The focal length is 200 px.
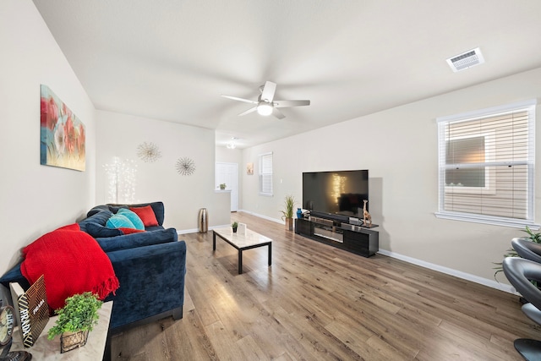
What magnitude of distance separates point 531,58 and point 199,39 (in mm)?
3320

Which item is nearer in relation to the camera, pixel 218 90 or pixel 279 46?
pixel 279 46

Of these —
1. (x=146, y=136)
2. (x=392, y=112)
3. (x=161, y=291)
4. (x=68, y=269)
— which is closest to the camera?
(x=68, y=269)

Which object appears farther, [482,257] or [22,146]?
[482,257]

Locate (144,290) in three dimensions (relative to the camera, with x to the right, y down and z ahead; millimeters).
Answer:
(-1034, 905, 1682)

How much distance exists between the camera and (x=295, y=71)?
2.34m

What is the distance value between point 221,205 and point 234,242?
2.50 meters

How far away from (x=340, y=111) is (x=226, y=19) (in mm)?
2591

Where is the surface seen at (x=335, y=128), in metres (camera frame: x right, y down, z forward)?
(1.42, -1.13, 4.49)

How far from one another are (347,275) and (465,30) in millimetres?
2835

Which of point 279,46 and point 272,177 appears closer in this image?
point 279,46

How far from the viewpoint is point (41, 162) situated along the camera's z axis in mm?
1591

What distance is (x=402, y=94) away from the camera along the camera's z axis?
9.61 feet

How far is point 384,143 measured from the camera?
3.62 meters

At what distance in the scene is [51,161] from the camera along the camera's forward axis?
5.72 feet

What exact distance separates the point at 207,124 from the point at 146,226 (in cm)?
246

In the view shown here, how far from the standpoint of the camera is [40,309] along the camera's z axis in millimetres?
1063

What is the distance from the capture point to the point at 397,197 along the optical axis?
3455mm

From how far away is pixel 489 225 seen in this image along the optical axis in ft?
8.42

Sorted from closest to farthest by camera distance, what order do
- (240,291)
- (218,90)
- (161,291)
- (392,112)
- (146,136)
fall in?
(161,291), (240,291), (218,90), (392,112), (146,136)

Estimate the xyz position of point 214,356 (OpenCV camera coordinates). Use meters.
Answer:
(-0.42, 1.31, 1.52)

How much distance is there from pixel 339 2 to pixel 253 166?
6179 millimetres

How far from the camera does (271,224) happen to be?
5.96 meters
